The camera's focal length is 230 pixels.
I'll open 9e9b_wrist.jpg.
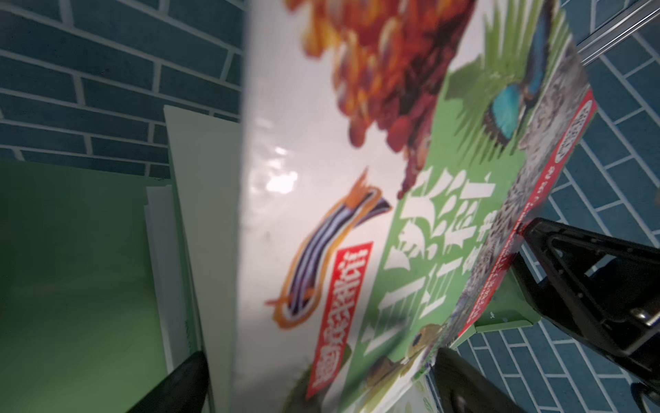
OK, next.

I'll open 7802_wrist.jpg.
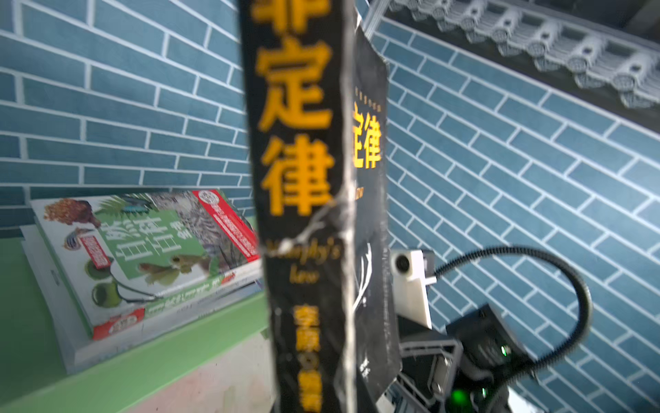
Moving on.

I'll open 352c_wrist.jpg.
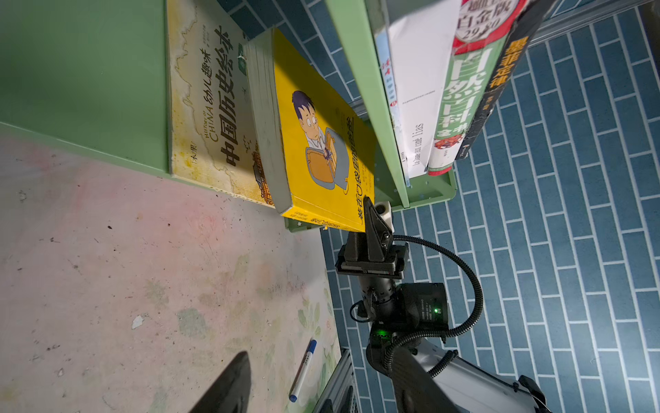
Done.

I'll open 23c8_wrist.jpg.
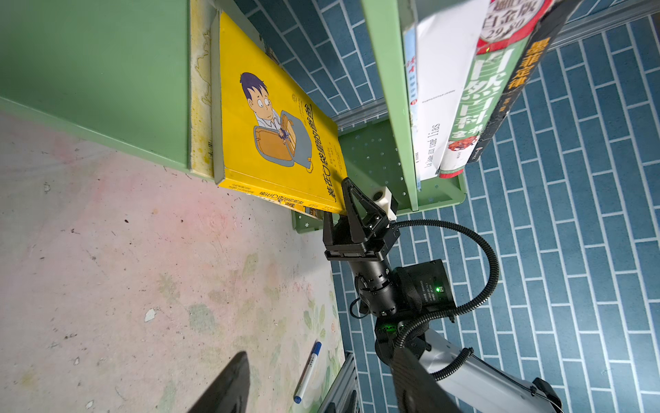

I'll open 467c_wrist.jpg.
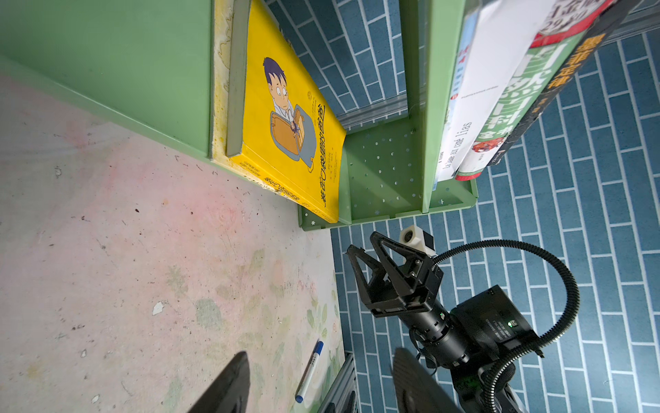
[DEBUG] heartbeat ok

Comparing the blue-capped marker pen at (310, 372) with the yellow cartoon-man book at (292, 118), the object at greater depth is the blue-capped marker pen.
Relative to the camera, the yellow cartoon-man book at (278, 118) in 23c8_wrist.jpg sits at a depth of 23.7 cm.
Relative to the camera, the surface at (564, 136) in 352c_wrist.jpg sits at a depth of 56.7 cm.
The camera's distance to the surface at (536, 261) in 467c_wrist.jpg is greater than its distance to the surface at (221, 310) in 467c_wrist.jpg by 28.2 cm.
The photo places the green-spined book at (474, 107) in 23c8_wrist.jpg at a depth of 16.3 cm.
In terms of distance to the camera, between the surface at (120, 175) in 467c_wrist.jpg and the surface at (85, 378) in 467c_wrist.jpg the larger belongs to the surface at (120, 175) in 467c_wrist.jpg.
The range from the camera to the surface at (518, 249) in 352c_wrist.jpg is 60.6 cm.
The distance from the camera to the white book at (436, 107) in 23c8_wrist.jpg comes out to 14.8 cm.
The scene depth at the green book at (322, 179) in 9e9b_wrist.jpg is 4.6 cm.
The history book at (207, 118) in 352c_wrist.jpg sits 20.4 cm from the camera.
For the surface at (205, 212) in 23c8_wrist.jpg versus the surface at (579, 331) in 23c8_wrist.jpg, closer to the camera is the surface at (205, 212) in 23c8_wrist.jpg.
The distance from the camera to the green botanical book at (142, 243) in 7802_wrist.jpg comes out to 30.2 cm.
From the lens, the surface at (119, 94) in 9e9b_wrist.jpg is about 25.9 cm away.
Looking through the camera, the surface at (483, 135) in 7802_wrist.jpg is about 56.1 cm away.
